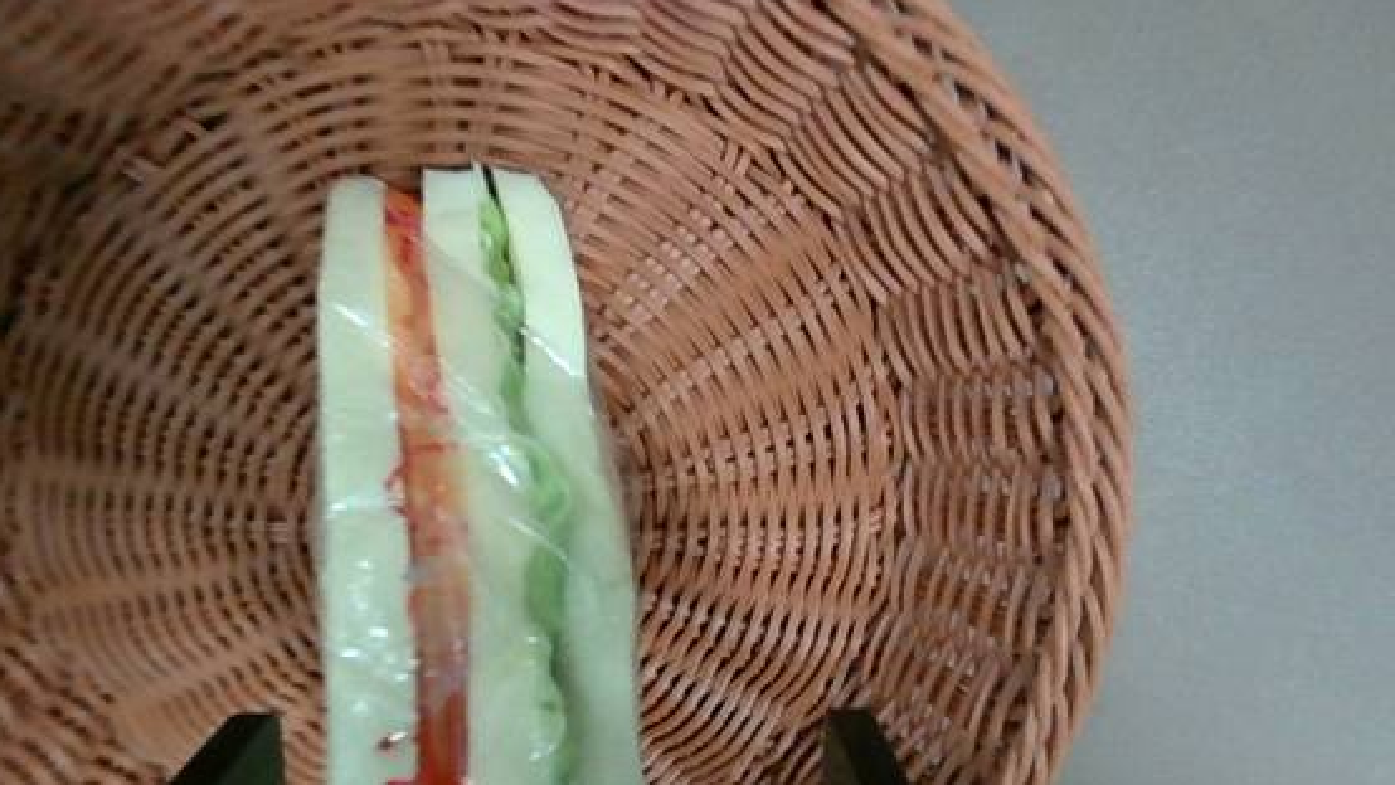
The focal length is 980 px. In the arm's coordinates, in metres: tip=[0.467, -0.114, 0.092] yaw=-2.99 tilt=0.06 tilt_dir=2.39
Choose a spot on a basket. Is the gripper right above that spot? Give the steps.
Basket: pixel (162, 11)
Spot straight below the gripper: (604, 720)
Error right in the picture ~ -0.087 m
Error up in the picture ~ 0.124 m
Picture right, in the arm's axes = (cos(yaw), sin(yaw)) = (cos(-2.99), sin(-2.99)) = (-0.989, -0.151)
Picture up, in the arm's axes = (-sin(yaw), cos(yaw)) = (0.151, -0.989)
Move = error right * picture right + error up * picture up = -0.087 * (-0.989, -0.151) + 0.124 * (0.151, -0.989) = (0.105, -0.109) m
Target = tip + move = (0.467, -0.114) + (0.105, -0.109) = (0.572, -0.223) m
Distance to move = sqrt(0.105**2 + (-0.109)**2) = 0.151 m
Lined up (within 0.02 m)? 0.151 >= 0.02, so no
